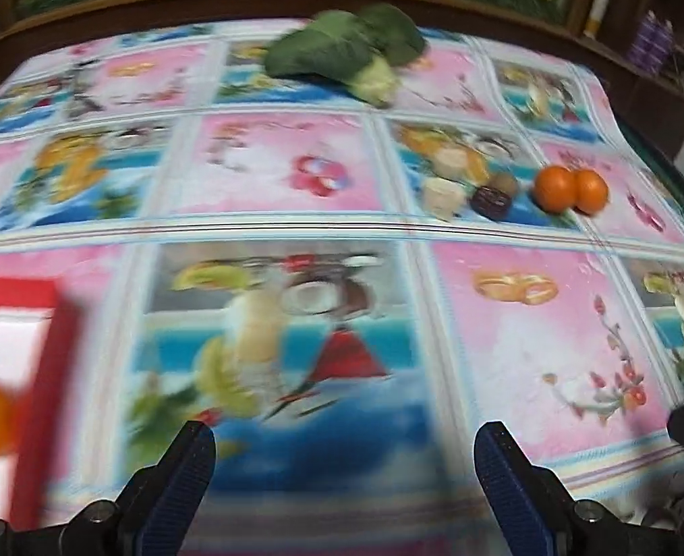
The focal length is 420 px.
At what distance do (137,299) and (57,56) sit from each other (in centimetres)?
43.2

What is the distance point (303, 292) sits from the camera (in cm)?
18.4

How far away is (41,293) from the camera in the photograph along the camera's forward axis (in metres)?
0.14

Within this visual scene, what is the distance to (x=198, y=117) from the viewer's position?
0.941 ft

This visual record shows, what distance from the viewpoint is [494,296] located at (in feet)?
0.64

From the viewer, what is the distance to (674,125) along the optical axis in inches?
40.44

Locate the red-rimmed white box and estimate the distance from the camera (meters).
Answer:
(33,399), 0.111 meters

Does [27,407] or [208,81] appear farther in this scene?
[208,81]

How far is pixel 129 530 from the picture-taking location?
0.06 metres

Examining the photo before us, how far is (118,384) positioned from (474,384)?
14.5 cm

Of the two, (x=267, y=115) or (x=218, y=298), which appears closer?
(x=218, y=298)

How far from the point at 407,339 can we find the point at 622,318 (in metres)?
0.14

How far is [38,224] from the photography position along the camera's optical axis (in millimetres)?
198

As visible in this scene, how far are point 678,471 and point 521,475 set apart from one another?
0.473 feet

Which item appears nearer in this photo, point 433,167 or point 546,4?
point 433,167

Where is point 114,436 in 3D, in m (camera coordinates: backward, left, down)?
(-0.130, 0.085, 0.057)

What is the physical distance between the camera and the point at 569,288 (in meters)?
0.21

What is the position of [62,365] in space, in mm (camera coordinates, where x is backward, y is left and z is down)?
(-139, 114, 33)
